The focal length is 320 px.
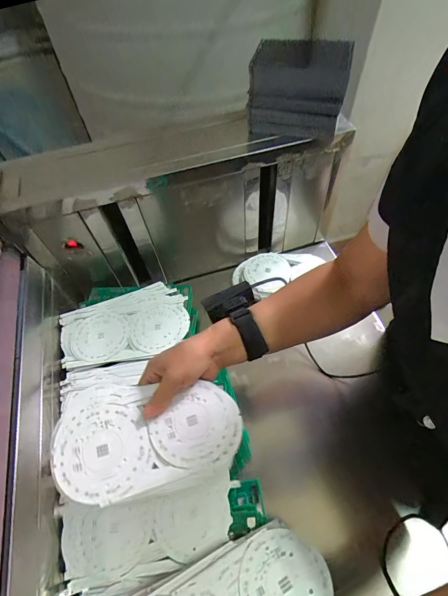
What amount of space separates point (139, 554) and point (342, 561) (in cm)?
39.1

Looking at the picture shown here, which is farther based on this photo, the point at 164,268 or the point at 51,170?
the point at 164,268

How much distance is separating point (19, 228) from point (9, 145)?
1.433 meters

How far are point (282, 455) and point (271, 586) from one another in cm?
68.4

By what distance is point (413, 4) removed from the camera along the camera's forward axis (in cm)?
84.5

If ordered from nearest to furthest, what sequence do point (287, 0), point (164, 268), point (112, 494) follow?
point (112, 494)
point (164, 268)
point (287, 0)

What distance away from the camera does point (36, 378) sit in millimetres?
524

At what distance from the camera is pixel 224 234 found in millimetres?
681

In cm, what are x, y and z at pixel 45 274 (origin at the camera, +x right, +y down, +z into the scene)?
(-34.4, -4.5, 61.2)

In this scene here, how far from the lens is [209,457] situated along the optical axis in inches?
13.52

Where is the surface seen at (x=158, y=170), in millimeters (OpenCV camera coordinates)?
(-110, -215, 537)

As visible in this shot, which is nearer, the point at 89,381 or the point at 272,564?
the point at 272,564

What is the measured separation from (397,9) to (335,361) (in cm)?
92.6

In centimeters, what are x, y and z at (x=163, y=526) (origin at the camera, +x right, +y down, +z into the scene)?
(-7.6, 28.9, 39.3)

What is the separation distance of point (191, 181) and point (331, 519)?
100.1 cm

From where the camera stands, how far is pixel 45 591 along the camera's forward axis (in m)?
0.374

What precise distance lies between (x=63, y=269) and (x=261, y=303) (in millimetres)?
424

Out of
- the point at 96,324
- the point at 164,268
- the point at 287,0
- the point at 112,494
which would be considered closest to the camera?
the point at 112,494

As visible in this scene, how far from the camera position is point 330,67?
1.625ft

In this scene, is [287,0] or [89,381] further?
[287,0]

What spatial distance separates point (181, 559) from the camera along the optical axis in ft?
1.232

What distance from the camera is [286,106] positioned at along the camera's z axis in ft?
1.704

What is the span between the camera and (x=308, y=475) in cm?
96.2
